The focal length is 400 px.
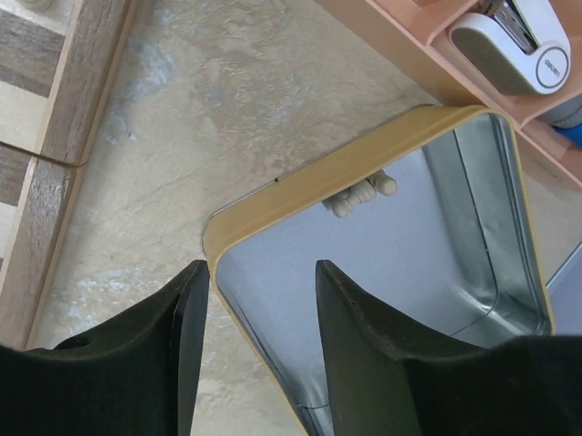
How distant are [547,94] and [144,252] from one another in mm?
246

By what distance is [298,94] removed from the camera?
0.24m

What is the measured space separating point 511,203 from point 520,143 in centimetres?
3.9

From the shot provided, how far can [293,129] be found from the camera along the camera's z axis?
0.24m

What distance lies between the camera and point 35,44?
0.17m

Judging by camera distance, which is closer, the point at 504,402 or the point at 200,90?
the point at 504,402

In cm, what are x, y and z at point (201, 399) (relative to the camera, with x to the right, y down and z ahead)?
(-6.6, 13.4, 28.4)

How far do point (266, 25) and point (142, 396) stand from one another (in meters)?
0.21

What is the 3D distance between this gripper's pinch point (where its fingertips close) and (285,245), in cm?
11.5

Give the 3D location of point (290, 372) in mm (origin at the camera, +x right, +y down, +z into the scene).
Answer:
(-1, 118, 298)

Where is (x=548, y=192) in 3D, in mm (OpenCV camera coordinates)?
(196, -20, 313)

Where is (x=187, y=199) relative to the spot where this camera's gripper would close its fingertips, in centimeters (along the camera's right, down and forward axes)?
(-5.2, -2.9, 8.9)

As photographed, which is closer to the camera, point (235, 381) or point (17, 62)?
point (17, 62)

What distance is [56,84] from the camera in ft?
0.59

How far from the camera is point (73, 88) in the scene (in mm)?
182

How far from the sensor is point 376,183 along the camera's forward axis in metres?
0.24

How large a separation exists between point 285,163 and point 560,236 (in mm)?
240

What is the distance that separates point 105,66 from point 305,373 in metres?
0.25

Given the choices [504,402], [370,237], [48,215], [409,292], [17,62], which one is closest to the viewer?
[504,402]

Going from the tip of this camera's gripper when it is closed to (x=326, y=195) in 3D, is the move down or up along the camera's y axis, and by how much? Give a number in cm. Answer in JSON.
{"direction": "up", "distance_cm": 2.9}

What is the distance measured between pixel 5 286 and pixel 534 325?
34.2cm

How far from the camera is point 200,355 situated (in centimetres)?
12.5

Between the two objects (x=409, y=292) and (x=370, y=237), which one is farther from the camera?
(x=409, y=292)

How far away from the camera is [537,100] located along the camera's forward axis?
0.760 ft

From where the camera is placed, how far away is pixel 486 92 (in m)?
0.24

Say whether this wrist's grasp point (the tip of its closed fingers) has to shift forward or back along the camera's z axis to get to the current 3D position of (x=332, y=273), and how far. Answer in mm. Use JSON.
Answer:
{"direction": "back", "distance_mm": 26}

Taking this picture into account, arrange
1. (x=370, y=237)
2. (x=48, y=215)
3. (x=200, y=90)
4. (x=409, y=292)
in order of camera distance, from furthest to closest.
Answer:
(x=409, y=292)
(x=370, y=237)
(x=200, y=90)
(x=48, y=215)
